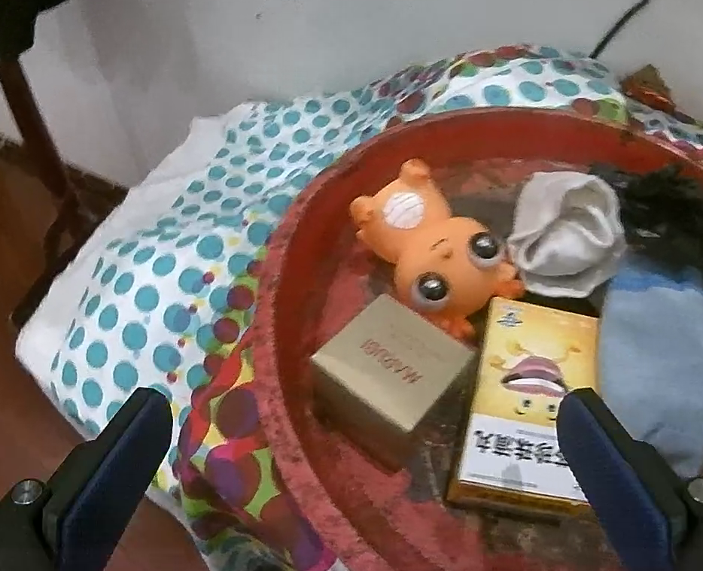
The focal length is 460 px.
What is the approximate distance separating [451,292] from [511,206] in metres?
0.111

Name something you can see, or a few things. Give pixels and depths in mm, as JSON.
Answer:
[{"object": "blue sock", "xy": [660, 358], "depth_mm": 149}, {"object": "round red basin", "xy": [284, 268], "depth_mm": 203}, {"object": "orange toy", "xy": [434, 253], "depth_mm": 195}, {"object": "gold box", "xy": [393, 373], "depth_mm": 155}, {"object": "white sock", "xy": [566, 238], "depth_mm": 193}, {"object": "yellow box", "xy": [524, 403], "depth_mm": 160}]

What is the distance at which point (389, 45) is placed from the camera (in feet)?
1.667

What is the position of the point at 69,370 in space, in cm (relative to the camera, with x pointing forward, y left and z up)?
(35.5, 25.1, -7.9)

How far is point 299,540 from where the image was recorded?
160 millimetres

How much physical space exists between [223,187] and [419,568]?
0.476 metres

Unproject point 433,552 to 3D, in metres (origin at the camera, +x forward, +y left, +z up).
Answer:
(0.152, -0.030, -0.101)

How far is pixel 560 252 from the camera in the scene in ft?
0.639

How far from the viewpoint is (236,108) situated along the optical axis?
2.160 feet

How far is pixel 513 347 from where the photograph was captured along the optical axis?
176 millimetres

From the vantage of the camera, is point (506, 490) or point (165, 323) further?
point (165, 323)

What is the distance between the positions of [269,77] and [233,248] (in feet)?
1.213

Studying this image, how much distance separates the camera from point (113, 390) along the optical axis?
34.4 centimetres

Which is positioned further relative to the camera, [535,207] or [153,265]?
[153,265]

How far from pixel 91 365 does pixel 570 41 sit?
557 mm

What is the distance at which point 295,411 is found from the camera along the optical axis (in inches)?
6.85

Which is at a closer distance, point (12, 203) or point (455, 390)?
point (455, 390)

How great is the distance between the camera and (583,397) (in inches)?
3.71
